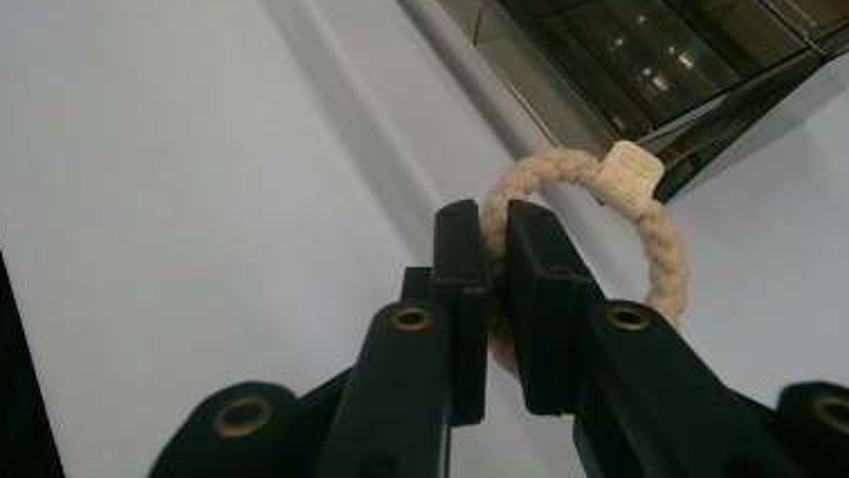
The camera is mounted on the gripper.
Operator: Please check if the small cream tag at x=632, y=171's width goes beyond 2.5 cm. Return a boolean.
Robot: False
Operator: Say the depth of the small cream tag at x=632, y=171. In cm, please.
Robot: Roughly 9.2 cm.
